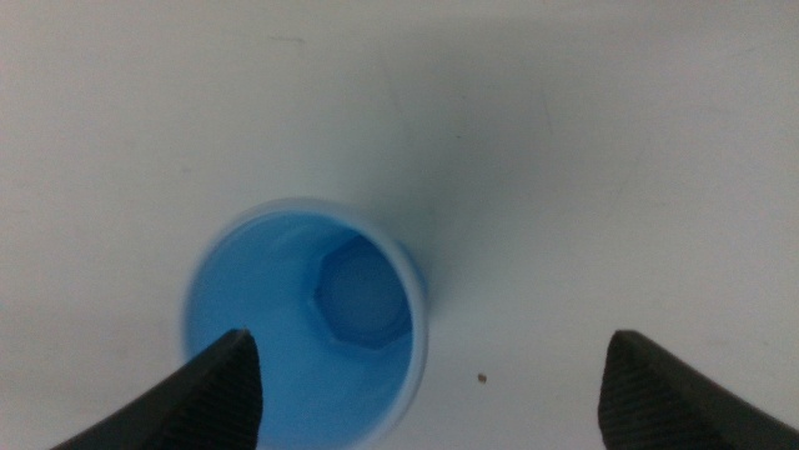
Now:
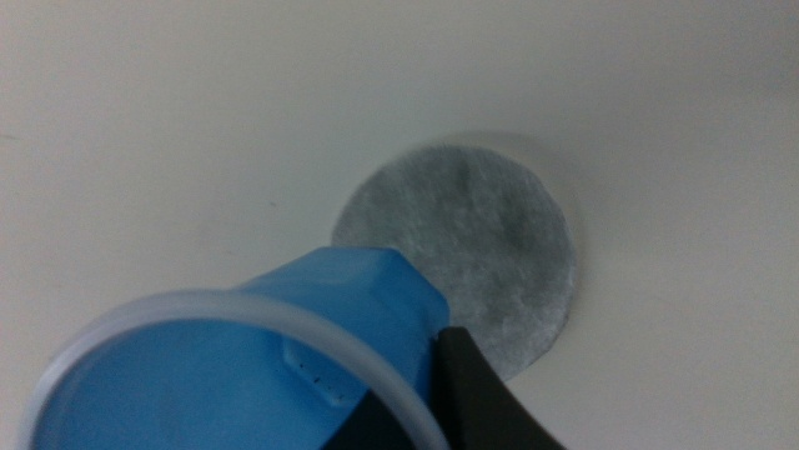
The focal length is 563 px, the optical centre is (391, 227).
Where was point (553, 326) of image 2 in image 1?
out of view
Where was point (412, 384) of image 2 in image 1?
on the gripper
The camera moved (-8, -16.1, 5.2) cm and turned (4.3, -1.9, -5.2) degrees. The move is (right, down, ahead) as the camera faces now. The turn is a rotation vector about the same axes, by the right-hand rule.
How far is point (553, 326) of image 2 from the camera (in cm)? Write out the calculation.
Match in image 1: out of view, so can't triangulate
Depth by eye ~ 19.7 cm
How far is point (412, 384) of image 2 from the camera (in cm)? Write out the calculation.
Match in image 1: it moves with the camera, so can't triangulate
Depth by eye ~ 9.3 cm
